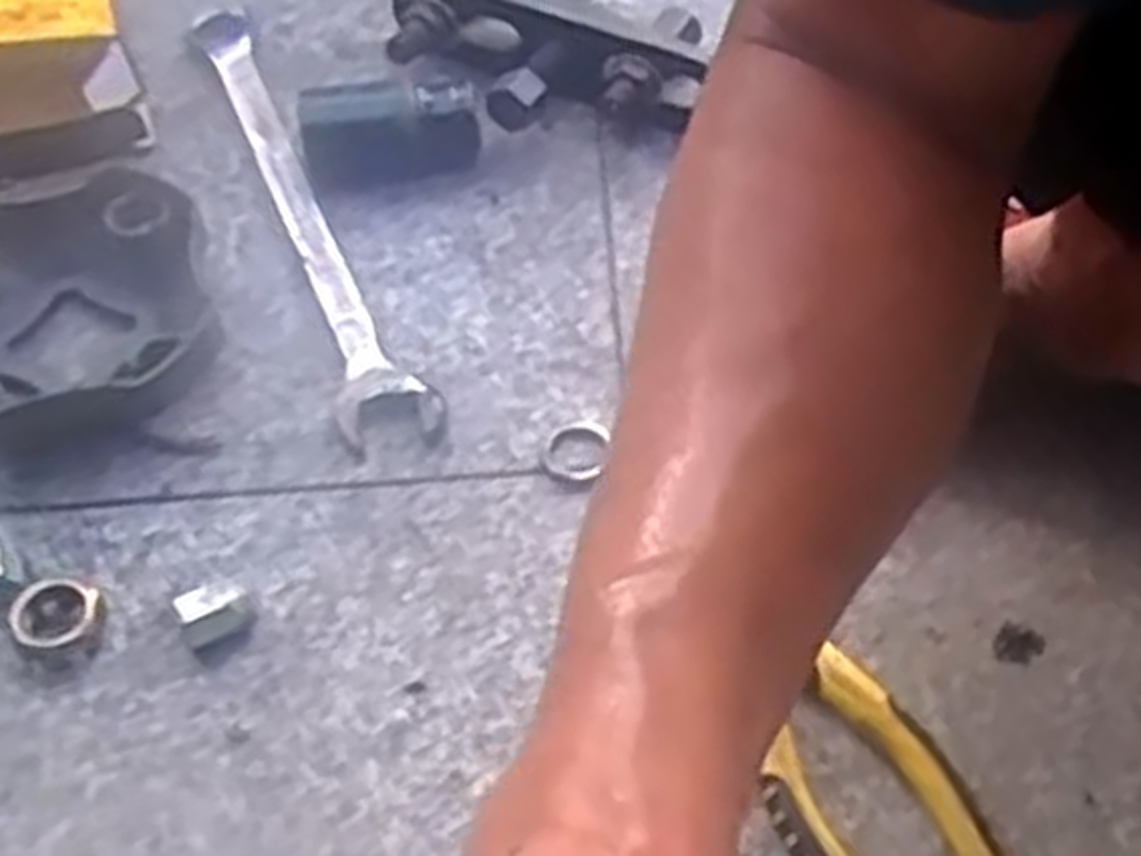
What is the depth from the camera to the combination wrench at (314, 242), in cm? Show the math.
Opposite edges: (210, 14), (427, 444)
Physical size across the line of sight: about 20.6 cm
Apparent size = sqrt((427 - 210)^2 + (444 - 14)^2) = 482 px
Focal length: about 1480 px
Distance = focal length * physical size / apparent size = 1480 * 20.6 / 482 = 63.3 cm
